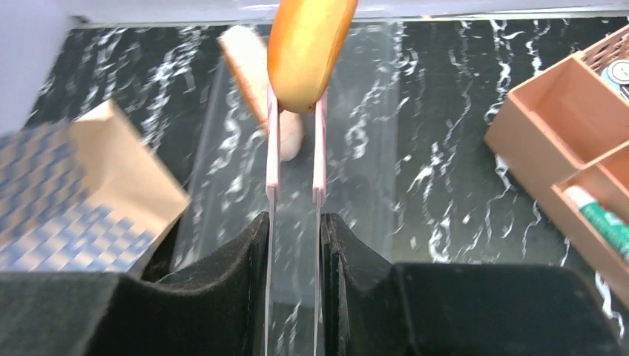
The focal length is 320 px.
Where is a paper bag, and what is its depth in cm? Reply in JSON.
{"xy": [95, 200], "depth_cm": 32.9}
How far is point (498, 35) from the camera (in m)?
0.39
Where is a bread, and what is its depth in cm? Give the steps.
Location: (311, 24)
Edges: (270, 38), (336, 60)
Size in pixels = sqrt((336 - 270)^2 + (60 - 38)^2) = 70 px
Actual size: about 3.5 cm
Distance = focal length * actual size / size in pixels = 320 * 3.5 / 70 = 16.0 cm
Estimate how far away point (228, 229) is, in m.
0.39
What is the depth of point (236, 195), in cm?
40.2
